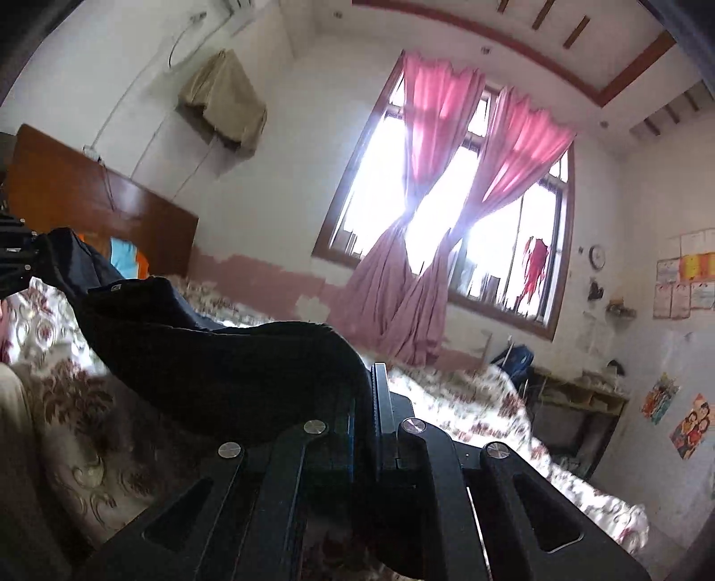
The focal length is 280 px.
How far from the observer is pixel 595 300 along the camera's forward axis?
1.600 m

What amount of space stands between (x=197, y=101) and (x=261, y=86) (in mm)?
945

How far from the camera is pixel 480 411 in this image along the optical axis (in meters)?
1.115

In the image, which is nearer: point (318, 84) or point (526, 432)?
point (526, 432)

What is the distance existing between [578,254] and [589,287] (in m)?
0.275

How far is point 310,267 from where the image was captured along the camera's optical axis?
1681 mm

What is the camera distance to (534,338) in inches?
63.52

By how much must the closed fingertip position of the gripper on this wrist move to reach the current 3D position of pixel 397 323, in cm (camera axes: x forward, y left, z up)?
(144.5, -22.1, -8.1)

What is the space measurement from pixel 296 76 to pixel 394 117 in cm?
94.9

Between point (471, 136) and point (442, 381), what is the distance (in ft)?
5.668

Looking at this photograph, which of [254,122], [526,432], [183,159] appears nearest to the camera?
[526,432]

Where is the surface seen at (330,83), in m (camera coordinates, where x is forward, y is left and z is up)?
(1.696, 0.234, 1.758)

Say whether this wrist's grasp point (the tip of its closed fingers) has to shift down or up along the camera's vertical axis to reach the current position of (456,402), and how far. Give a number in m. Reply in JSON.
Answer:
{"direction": "down", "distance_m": 0.431}

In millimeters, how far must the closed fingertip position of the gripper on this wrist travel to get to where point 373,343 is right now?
1492

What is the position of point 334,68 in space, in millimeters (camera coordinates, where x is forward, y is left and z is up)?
(1699, 205, 1981)

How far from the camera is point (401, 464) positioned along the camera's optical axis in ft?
0.215

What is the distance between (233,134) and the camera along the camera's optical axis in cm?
145.1

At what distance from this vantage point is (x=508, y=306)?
1.696 m

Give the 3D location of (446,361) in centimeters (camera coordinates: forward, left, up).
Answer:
(162.1, -53.6, -36.4)

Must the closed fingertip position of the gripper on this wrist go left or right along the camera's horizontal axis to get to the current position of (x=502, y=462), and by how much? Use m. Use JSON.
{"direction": "right", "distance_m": 0.039}

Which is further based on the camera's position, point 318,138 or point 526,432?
point 318,138

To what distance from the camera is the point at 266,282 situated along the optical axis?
1.684 meters

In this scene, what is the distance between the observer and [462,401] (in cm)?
121.1

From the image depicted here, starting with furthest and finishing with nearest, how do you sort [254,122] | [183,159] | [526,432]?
[254,122] > [183,159] > [526,432]

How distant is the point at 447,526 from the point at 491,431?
3.580 ft

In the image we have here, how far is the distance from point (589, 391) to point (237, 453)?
1.977 meters
